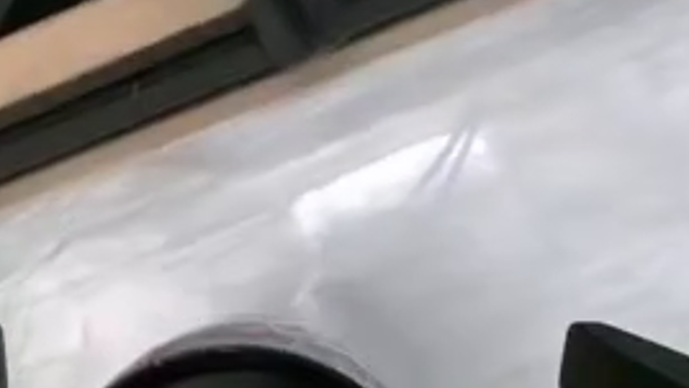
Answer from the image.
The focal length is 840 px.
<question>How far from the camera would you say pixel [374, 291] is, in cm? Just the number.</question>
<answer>27.0</answer>
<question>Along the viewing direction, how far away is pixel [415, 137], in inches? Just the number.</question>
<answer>10.9</answer>
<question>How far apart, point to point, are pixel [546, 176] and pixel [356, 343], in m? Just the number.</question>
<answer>0.080</answer>
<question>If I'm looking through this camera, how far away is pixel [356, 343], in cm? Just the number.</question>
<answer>26.8</answer>
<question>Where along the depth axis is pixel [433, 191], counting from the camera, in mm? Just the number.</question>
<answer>275</answer>
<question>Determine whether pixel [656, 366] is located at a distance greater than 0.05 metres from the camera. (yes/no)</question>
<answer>yes</answer>
